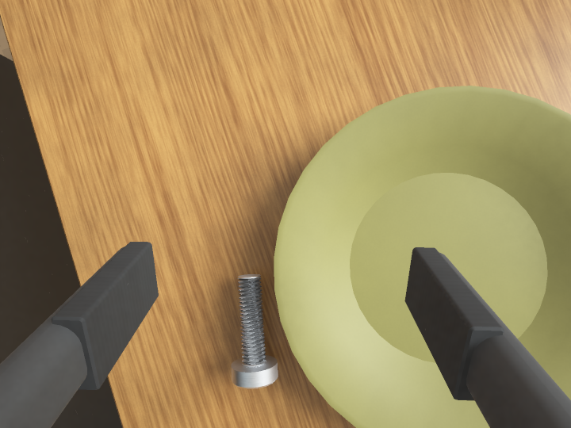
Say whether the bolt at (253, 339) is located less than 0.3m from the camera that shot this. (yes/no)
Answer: yes
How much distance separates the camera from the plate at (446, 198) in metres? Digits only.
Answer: 0.178
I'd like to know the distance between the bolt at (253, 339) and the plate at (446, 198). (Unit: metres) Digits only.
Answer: 0.118
